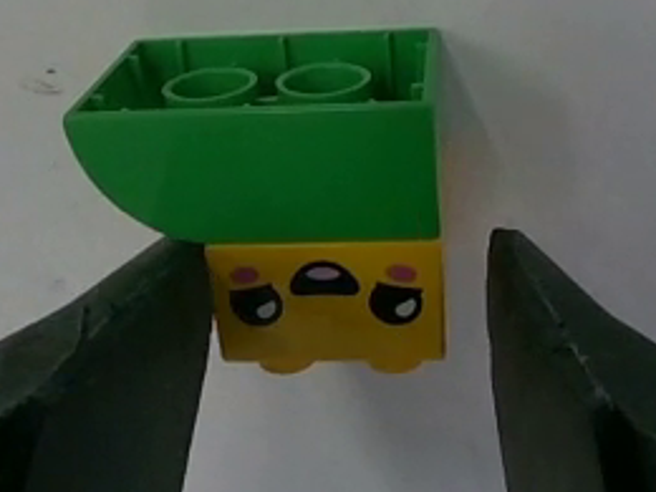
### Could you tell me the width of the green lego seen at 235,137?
approximately 4.6 cm

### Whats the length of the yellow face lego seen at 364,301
approximately 3.1 cm

